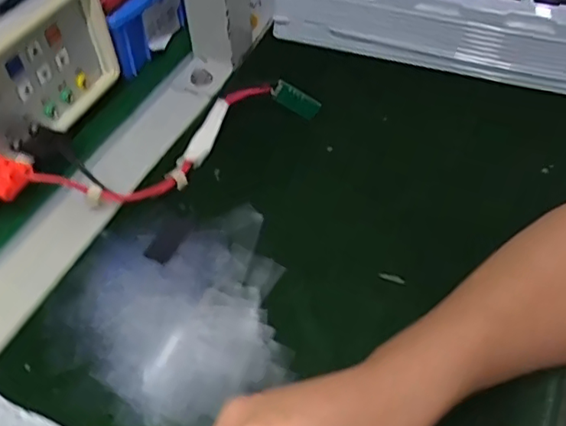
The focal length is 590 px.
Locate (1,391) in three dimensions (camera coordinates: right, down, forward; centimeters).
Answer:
(-15.4, 9.7, 32.5)

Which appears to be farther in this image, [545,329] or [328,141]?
[328,141]

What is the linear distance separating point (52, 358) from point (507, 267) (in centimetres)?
25.4

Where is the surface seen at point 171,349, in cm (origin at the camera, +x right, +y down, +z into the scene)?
(-6.3, 7.8, 33.8)

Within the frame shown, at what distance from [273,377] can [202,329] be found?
5.1 cm

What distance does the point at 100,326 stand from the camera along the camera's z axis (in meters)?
0.349

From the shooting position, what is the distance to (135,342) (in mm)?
342

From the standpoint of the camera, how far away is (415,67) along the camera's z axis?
0.485m

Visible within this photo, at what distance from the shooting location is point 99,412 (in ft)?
1.046

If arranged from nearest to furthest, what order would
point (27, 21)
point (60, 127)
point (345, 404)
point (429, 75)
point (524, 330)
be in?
point (345, 404)
point (524, 330)
point (27, 21)
point (60, 127)
point (429, 75)

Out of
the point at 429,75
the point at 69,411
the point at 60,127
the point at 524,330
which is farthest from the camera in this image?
the point at 429,75

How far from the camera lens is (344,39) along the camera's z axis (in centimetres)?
48.5

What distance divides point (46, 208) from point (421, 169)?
274mm

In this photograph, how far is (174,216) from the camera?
1.317ft

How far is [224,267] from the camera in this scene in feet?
1.222

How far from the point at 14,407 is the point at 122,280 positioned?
91 millimetres

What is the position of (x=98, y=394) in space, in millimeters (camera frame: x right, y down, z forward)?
(-101, 99, 325)

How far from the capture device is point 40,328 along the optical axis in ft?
1.158

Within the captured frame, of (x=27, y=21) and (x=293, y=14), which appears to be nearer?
(x=27, y=21)

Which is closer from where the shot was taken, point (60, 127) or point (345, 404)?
point (345, 404)

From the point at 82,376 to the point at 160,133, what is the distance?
7.79 inches

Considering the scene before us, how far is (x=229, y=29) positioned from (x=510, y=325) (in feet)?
1.013

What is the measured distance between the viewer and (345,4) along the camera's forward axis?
45.2cm
